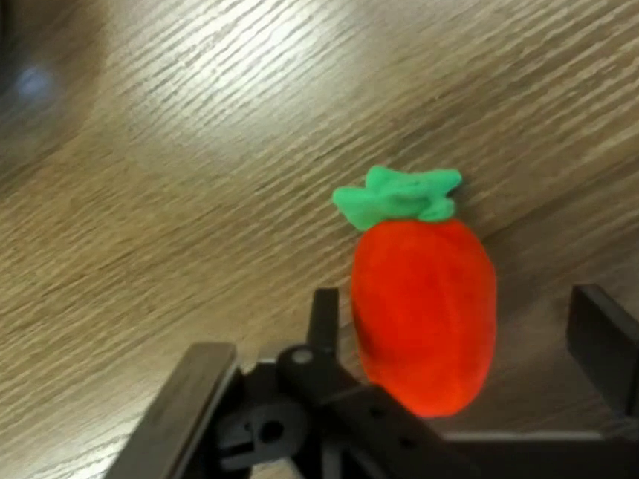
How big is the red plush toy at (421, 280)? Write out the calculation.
True span ≈ 7.4 cm
Endpoints: (403, 173), (444, 415)
Apparent span = √((444 - 403)² + (415 - 173)²) = 245 px
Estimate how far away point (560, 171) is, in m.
0.169
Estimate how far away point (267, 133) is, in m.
0.182
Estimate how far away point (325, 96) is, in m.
0.176
